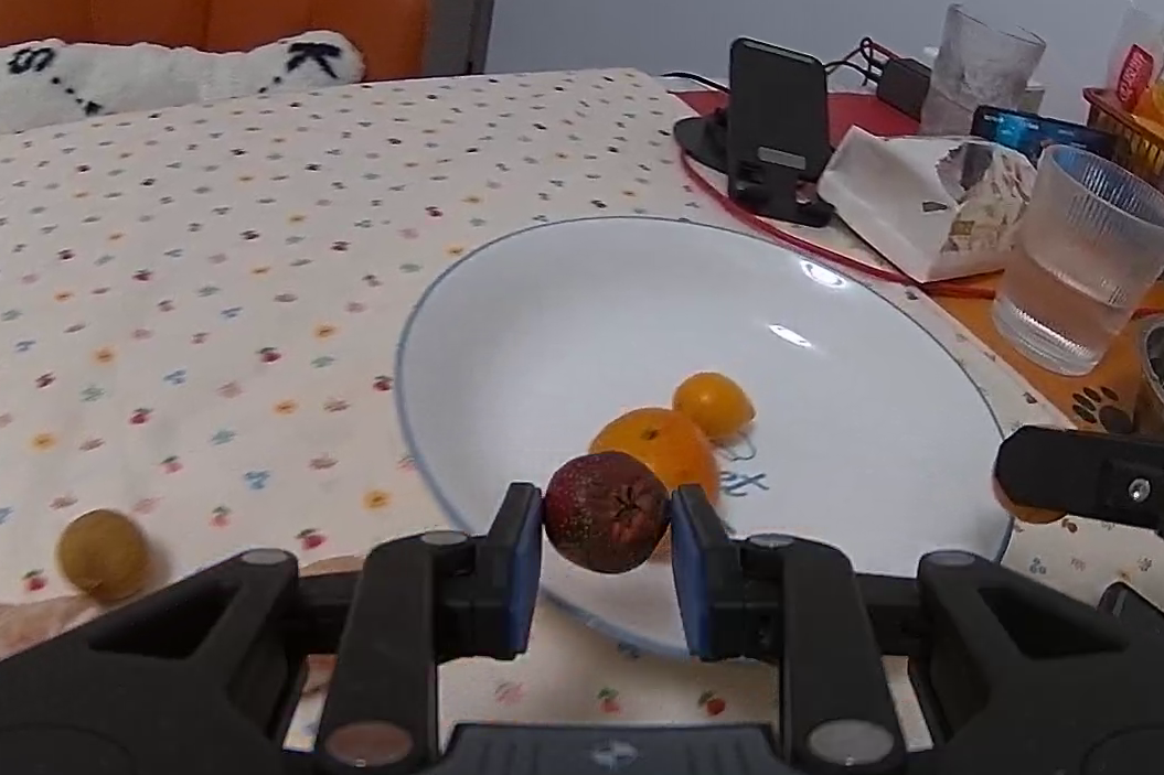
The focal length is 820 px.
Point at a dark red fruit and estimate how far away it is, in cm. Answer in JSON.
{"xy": [604, 499], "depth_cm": 14.5}
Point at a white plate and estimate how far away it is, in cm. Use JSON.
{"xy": [566, 325], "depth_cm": 30.7}
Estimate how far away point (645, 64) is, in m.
1.38
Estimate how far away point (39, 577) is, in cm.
18.5
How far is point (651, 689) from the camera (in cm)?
20.6
